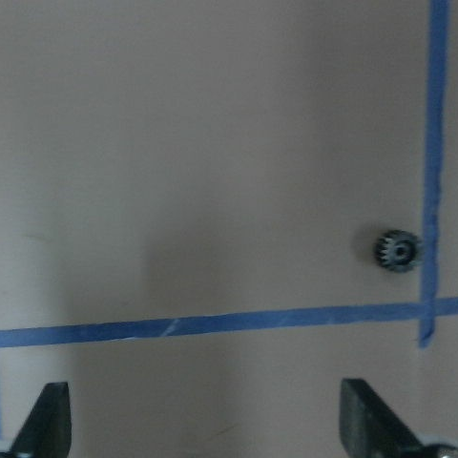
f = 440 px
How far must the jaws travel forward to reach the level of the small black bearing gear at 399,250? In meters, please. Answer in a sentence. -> The small black bearing gear at 399,250 lies ahead of the gripper tips, along the gripper axis, by 0.079 meters.
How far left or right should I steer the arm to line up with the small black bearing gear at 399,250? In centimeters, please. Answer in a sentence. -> With respect to the gripper tips, the lateral displacement of the small black bearing gear at 399,250 is 10.9 centimeters to the right.
